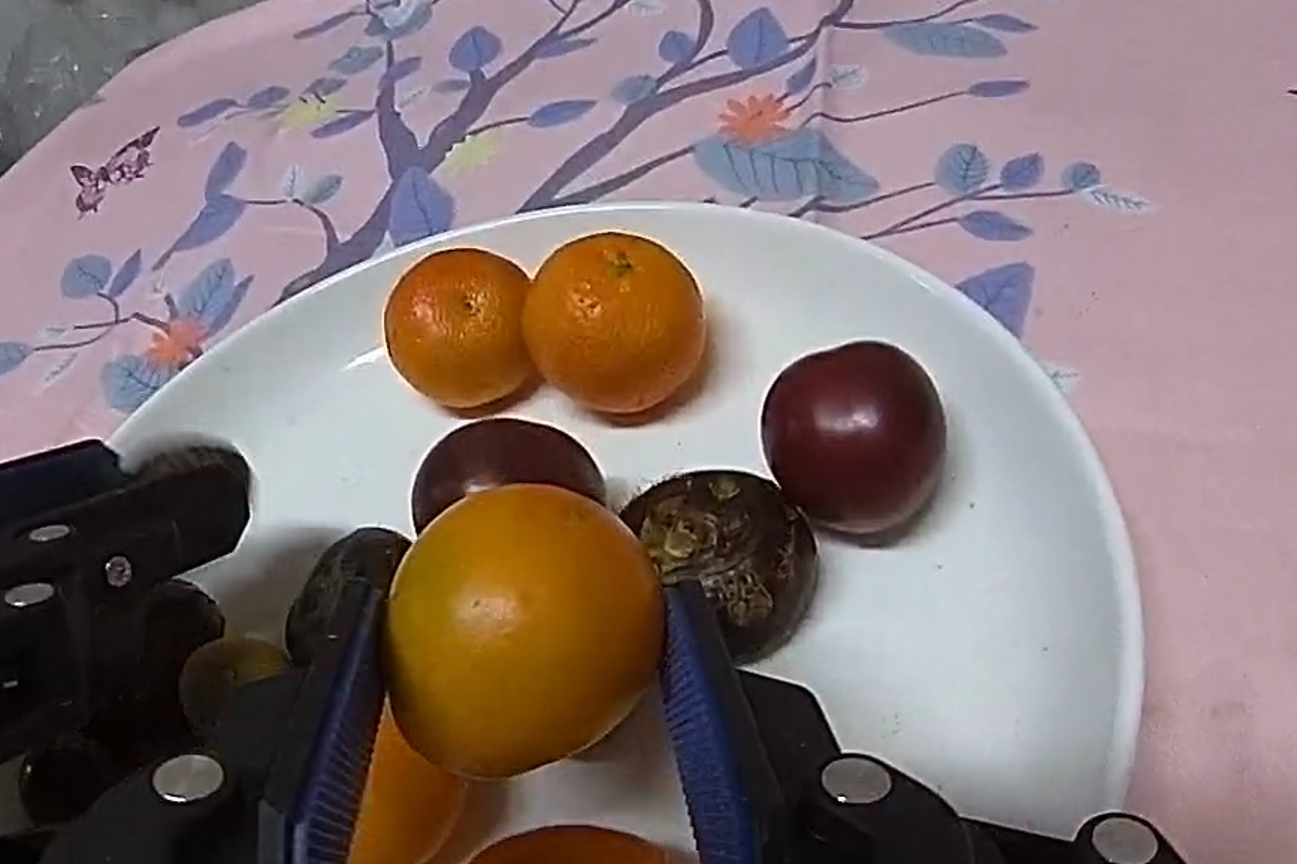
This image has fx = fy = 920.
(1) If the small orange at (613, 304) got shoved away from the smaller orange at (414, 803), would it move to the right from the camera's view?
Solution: yes
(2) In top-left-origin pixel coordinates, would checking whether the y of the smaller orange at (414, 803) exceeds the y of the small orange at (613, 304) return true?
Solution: yes
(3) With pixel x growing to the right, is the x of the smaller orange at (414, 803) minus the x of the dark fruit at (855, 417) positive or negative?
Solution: negative
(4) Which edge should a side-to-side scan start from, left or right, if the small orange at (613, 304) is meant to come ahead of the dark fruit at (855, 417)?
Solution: left
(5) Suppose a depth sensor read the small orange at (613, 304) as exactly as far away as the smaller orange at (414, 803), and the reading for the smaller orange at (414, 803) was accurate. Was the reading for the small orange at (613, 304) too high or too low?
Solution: too low
